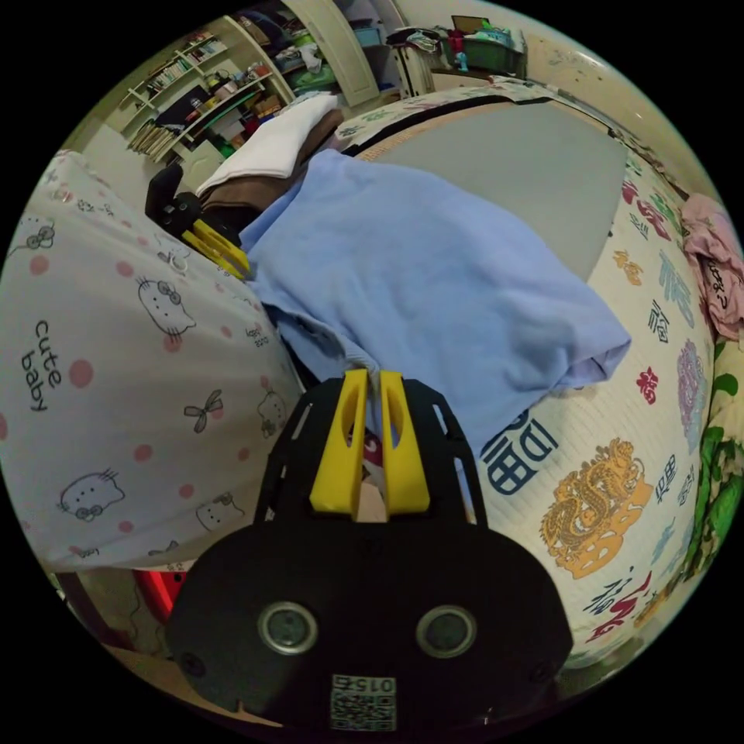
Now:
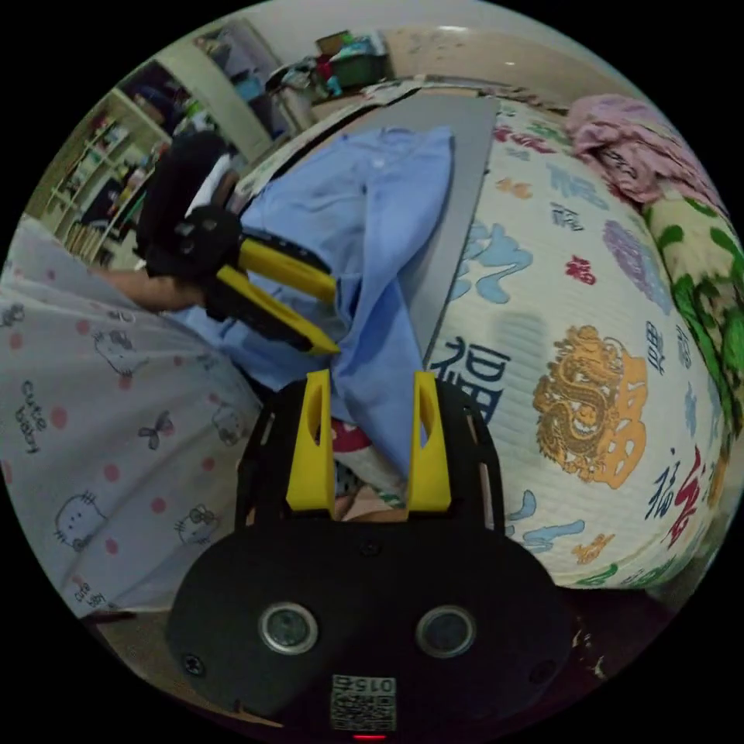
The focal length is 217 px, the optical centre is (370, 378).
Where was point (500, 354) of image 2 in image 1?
[552, 439]
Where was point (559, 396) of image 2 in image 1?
[577, 493]
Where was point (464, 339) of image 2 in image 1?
[530, 412]
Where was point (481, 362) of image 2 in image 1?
[534, 440]
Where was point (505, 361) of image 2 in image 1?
[553, 447]
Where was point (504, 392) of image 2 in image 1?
[538, 473]
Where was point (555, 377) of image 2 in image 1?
[582, 475]
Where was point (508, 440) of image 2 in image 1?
[520, 512]
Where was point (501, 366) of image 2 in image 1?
[547, 451]
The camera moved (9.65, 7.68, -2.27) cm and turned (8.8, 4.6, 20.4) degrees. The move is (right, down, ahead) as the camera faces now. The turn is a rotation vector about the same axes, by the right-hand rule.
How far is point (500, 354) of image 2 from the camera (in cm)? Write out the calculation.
Same point in image 1: (552, 439)
Lens distortion: too large to triangulate
Depth by eye ≈ 32.7 cm
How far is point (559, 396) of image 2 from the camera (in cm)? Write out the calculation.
Same point in image 1: (577, 493)
Lens distortion: too large to triangulate
Depth by eye ≈ 28.4 cm
